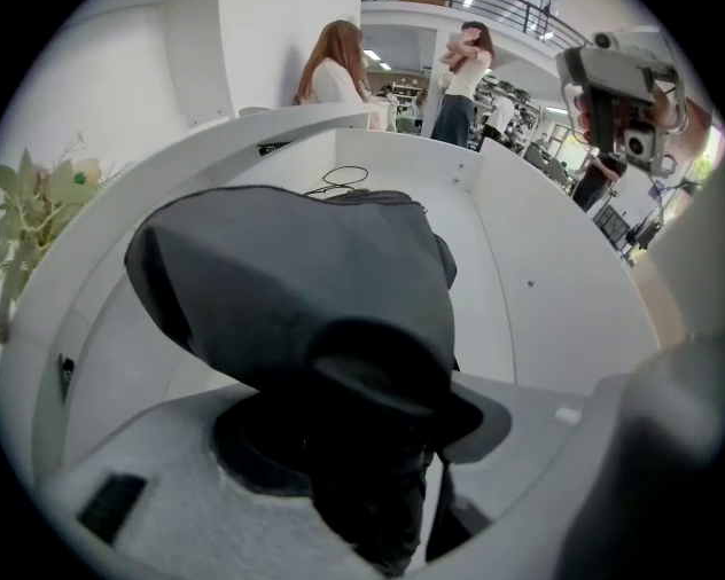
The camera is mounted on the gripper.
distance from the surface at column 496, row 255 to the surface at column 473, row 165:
209 millimetres
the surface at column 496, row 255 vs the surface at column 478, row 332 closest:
the surface at column 478, row 332
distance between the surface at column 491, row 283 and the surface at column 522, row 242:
58 millimetres
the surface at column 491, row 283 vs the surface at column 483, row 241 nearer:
the surface at column 491, row 283
